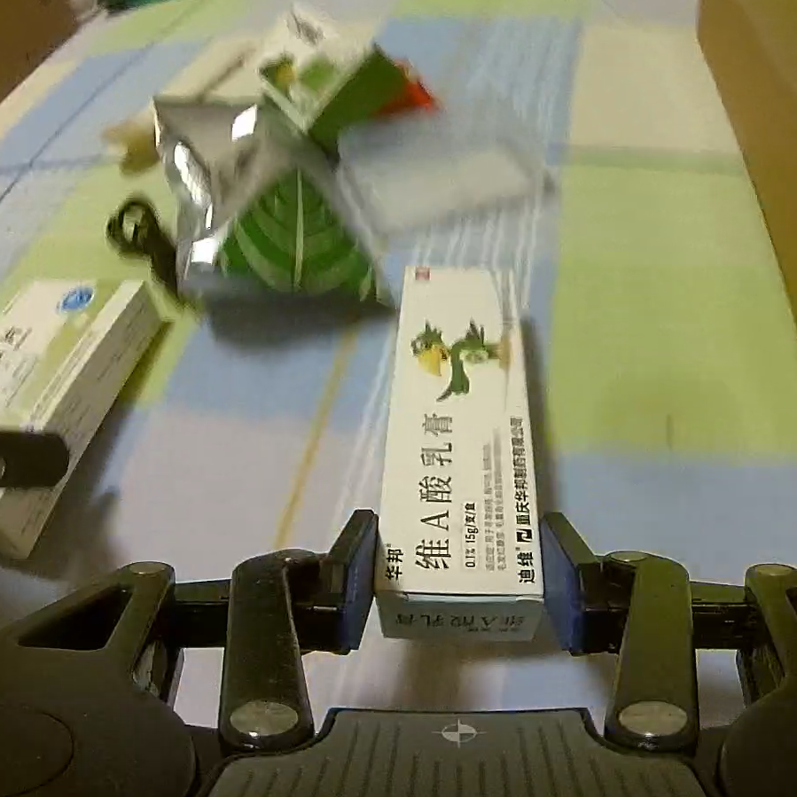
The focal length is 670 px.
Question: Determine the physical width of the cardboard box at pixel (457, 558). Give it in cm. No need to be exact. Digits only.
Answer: 3

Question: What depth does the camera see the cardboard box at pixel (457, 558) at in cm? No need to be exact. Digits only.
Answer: 13

